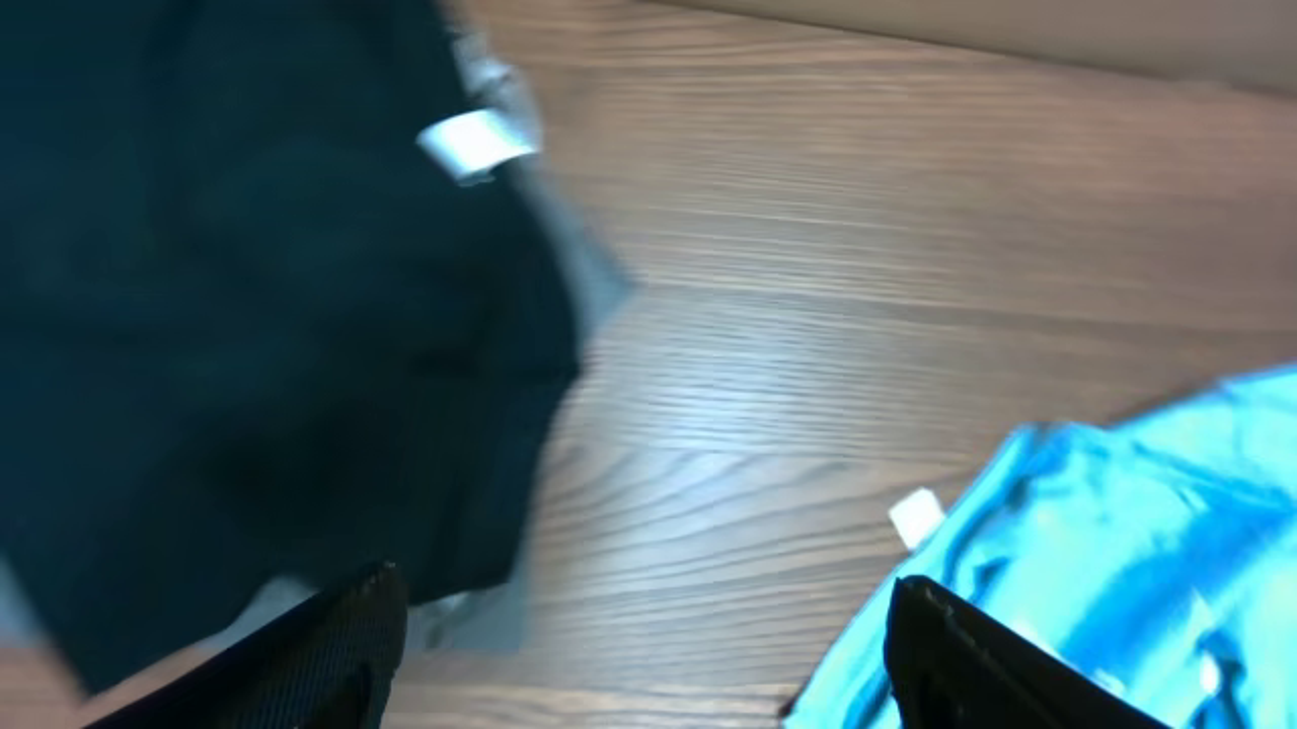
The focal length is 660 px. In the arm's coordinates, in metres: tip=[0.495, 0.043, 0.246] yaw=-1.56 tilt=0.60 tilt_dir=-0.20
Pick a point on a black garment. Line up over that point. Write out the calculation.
Black garment: pixel (290, 343)
Spot straight below the gripper: (577, 489)
Gap right in the image ≈ -0.101 m
Gap up in the image ≈ 0.055 m
Image right, in the arm's axes = (cos(yaw), sin(yaw)) = (cos(-1.56), sin(-1.56)) = (0.011, -1.000)
Image up, in the arm's axes = (-sin(yaw), cos(yaw)) = (1.000, 0.011)
Move = gap right * image right + gap up * image up = -0.101 * (0.011, -1.000) + 0.055 * (1.000, 0.011) = (0.054, 0.102) m
Goal = tip + move = (0.495, 0.043) + (0.054, 0.102) = (0.549, 0.145) m
Distance to move = sqrt(0.054^2 + 0.102^2) = 0.115 m
Lined up to begin with (within 0.02 m)? 0.115 >= 0.02, so no
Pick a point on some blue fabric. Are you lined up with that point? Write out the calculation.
Blue fabric: pixel (1115, 539)
Spot straight below the gripper: (577, 489)
Gap right in the image ≈ 0.297 m
Gap up in the image ≈ -0.026 m
Image right, in the arm's axes = (cos(yaw), sin(yaw)) = (cos(-1.56), sin(-1.56)) = (0.011, -1.000)
Image up, in the arm's axes = (-sin(yaw), cos(yaw)) = (1.000, 0.011)
Move = gap right * image right + gap up * image up = 0.297 * (0.011, -1.000) + (-0.026) * (1.000, 0.011) = (-0.023, -0.297) m
Goal = tip + move = (0.495, 0.043) + (-0.023, -0.297) = (0.472, -0.254) m
Distance to move = sqrt((-0.023)^2 + (-0.297)^2) = 0.298 m
Lined up (within 0.02 m)? 0.298 >= 0.02, so no
